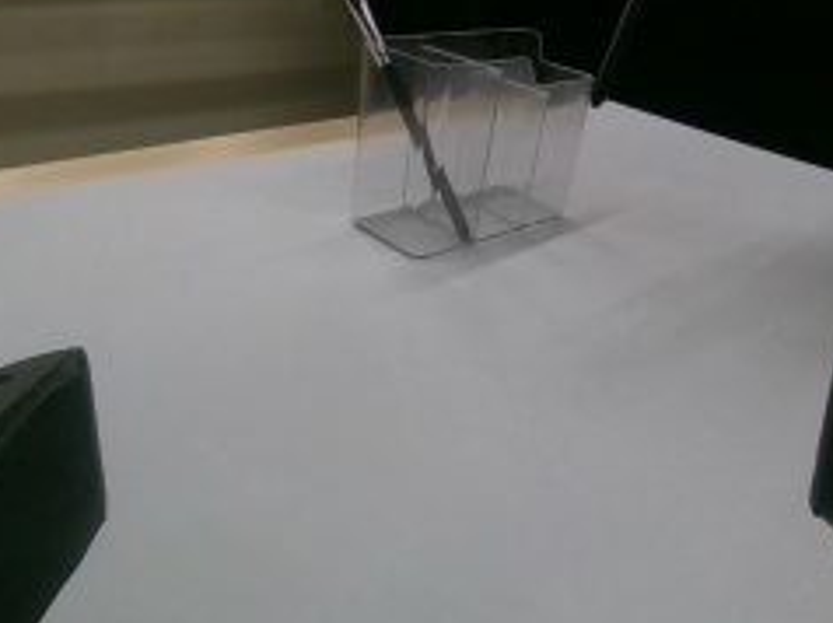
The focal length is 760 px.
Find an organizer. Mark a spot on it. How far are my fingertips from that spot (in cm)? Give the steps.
Where the fingertips would meet: at (446, 377), depth ≈ 11.4 cm
Organizer: at (498, 99), depth ≈ 37.9 cm
Forward = object depth − fingertip depth = 37.9 − 11.4 = 26.5 cm
Right of the fingertips ≈ 4.8 cm
Down from the fingertips ≈ -12.1 cm
Total distance = √(forward² + right² + down²) = √(26.5² + 4.8² + (-12.1)²) = 29.5 cm
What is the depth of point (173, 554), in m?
0.220
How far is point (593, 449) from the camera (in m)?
0.277
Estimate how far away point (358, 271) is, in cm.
38.2
